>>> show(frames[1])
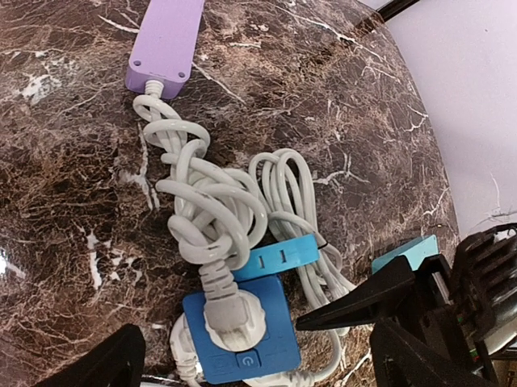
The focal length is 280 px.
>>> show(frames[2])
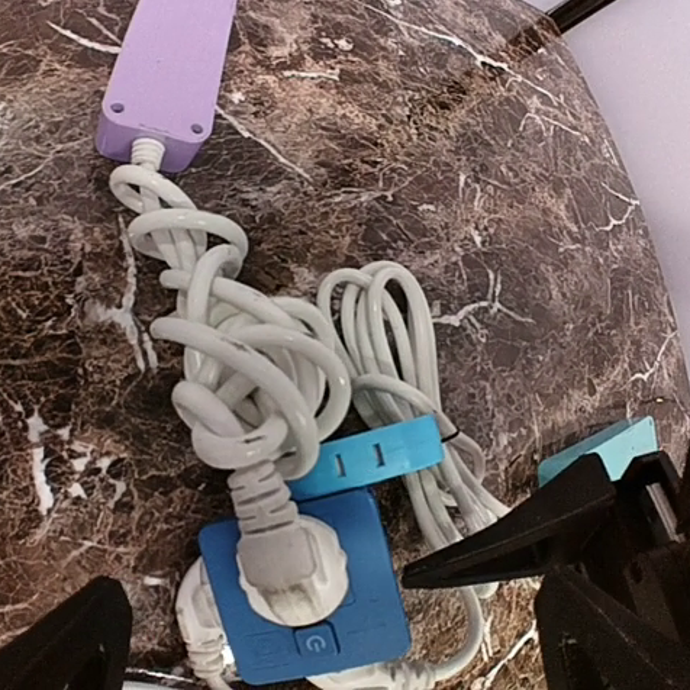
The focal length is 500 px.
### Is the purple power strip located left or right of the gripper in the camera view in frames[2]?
left

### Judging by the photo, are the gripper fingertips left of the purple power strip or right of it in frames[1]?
right

